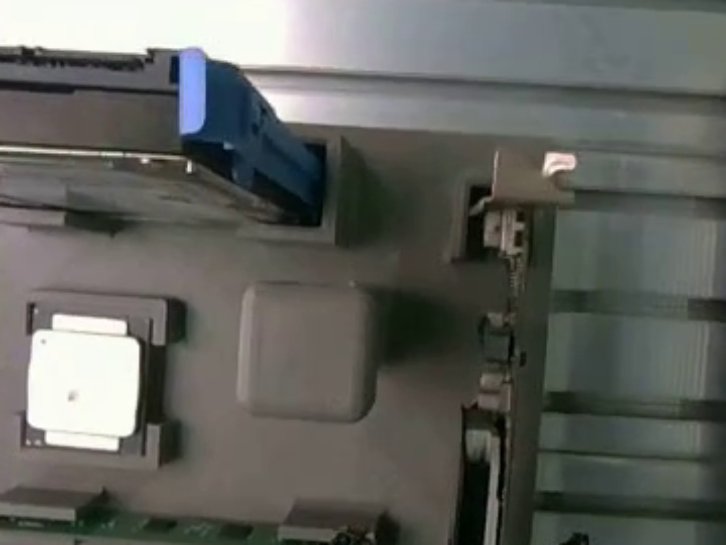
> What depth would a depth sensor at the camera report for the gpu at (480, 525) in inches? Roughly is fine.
About 9 inches.
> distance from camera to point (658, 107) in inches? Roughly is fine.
About 12 inches.
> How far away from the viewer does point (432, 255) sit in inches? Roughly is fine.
About 12 inches.
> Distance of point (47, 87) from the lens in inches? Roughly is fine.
About 7 inches.
